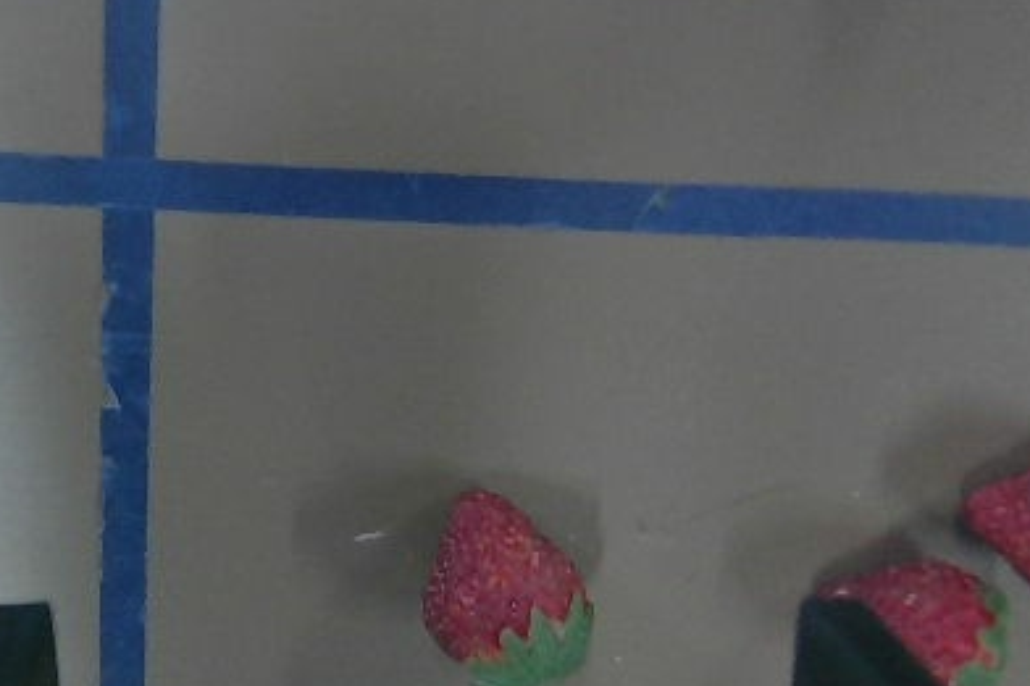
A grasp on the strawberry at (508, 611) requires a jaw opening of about 0.034 m.
